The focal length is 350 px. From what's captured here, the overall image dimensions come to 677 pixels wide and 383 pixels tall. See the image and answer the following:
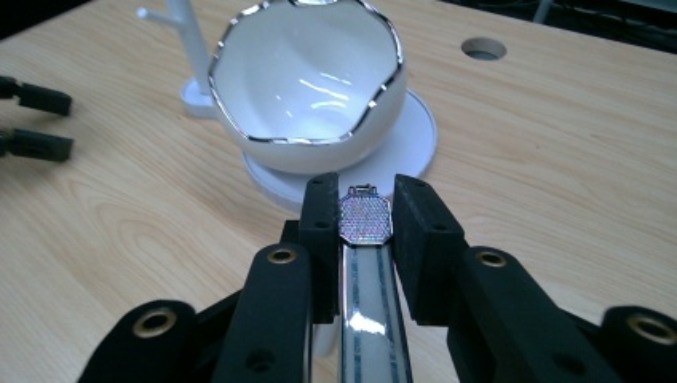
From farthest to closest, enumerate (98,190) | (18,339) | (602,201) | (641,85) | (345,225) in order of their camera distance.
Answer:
(641,85) > (98,190) > (602,201) > (18,339) > (345,225)

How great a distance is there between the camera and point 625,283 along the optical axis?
22.0 cm

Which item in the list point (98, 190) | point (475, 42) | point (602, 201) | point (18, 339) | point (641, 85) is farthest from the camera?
point (475, 42)

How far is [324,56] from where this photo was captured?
0.928 feet

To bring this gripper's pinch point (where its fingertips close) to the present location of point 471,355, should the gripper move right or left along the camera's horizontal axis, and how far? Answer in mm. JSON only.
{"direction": "right", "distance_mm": 18}

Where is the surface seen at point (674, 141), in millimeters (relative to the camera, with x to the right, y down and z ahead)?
(285, -42, 292)

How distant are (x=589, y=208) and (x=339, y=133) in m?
0.195

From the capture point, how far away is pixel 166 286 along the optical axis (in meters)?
0.235

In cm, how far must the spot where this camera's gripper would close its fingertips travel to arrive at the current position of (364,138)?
11.6

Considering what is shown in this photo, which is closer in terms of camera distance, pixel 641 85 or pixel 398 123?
pixel 398 123

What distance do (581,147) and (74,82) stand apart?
525 millimetres

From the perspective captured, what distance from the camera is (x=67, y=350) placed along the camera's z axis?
0.212 meters

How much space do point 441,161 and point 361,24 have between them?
4.93 inches

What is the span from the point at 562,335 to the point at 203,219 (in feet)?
0.837

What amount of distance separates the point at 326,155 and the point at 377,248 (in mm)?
130

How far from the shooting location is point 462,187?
0.273 m

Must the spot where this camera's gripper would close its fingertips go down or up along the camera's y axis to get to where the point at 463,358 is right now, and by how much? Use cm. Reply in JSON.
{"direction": "down", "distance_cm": 2.8}

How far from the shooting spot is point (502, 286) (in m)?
0.063

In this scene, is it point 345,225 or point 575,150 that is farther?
point 575,150

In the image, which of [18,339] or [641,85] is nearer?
[18,339]

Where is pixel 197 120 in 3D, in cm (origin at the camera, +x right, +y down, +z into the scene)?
(-13.8, -6.9, 34.0)

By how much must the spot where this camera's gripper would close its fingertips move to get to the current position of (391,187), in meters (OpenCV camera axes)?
(0.031, -0.009, 0.146)

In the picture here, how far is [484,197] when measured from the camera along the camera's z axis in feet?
0.875

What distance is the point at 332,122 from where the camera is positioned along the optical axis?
0.910 feet

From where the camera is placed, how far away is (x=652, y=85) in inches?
13.31

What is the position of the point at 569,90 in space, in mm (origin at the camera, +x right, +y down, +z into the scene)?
(228, -100, 340)

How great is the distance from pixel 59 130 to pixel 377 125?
325 millimetres
